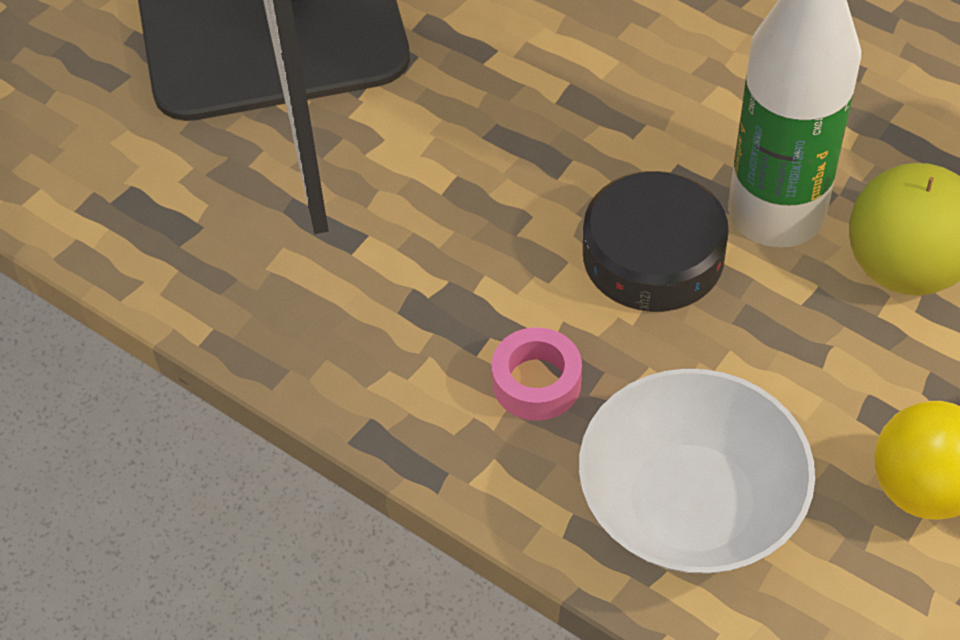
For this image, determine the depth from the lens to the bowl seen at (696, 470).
94.6 centimeters from the camera.
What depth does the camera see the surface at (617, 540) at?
About 88.6 centimeters from the camera.
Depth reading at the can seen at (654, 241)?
It's about 99.9 centimeters away.
